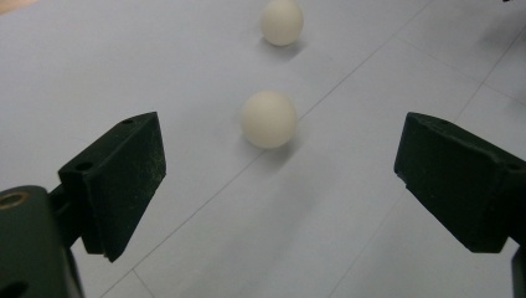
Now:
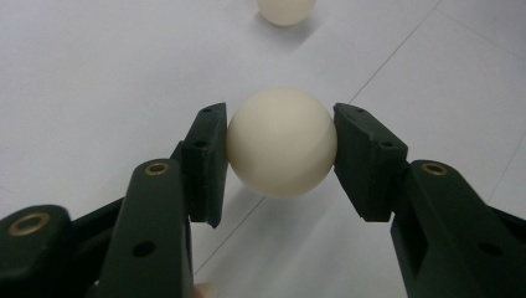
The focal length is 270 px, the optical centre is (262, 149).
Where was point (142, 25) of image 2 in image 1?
[179, 44]
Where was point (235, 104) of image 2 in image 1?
[242, 96]
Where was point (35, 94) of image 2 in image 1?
[106, 87]
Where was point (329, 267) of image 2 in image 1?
[303, 200]
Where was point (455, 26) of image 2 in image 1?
[409, 48]
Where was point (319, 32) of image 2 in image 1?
[305, 51]
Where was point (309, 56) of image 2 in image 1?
[297, 66]
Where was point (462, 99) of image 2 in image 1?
[410, 97]
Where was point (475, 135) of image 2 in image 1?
hidden
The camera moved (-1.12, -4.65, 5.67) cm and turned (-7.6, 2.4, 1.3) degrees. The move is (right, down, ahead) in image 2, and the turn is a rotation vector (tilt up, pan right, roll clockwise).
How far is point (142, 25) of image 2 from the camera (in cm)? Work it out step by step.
In image 1: (179, 44)
Lens distortion: small
Without the rotation = (179, 44) rotated by (7.6, -2.4, -1.3) degrees = (158, 1)
Disparity in y = 1 - 25 = -24 px
Pixels from centre = 1 - 149 = -148 px
Depth = (focal length * move down - pixels from centre * move ahead) / disparity = (270 * (-4.65) - (-148) * 5.67) / (-24) = (-1255.5 - (-839.16)) / (-24) = -416.34 / (-24) = 17.3 cm
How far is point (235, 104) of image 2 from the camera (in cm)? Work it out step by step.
In image 1: (242, 96)
Lens distortion: small
Without the rotation = (242, 96) rotated by (7.6, -2.4, -1.3) degrees = (228, 58)
Disparity in y = 58 - 104 = -46 px
Pixels from centre = 58 - 149 = -91 px
Depth = (focal length * move down - pixels from centre * move ahead) / disparity = (270 * (-4.65) - (-91) * 5.67) / (-46) = (-1255.5 - (-515.97)) / (-46) = -739.53 / (-46) = 16.1 cm
